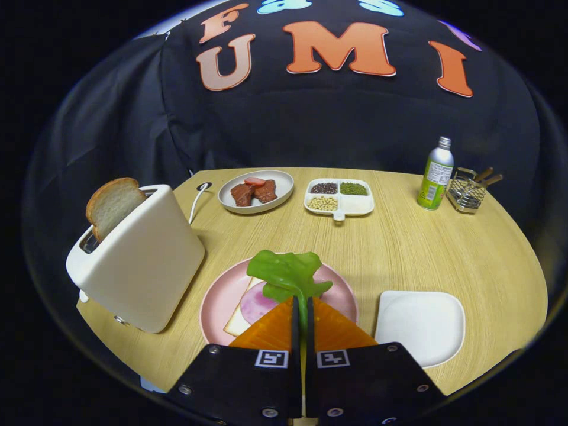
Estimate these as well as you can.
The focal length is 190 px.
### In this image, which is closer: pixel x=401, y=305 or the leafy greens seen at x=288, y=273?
the leafy greens seen at x=288, y=273

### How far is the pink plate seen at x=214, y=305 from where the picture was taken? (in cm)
21.5 cm

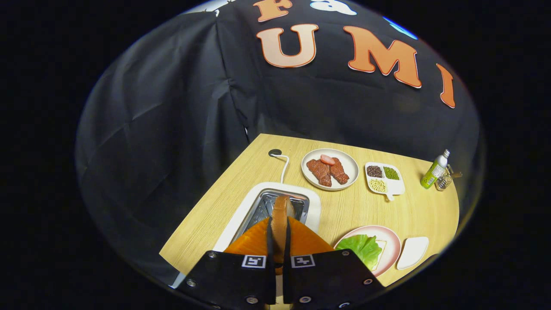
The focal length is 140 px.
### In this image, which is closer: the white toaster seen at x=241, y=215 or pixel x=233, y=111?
the white toaster seen at x=241, y=215

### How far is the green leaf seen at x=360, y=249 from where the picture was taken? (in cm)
21.3 cm

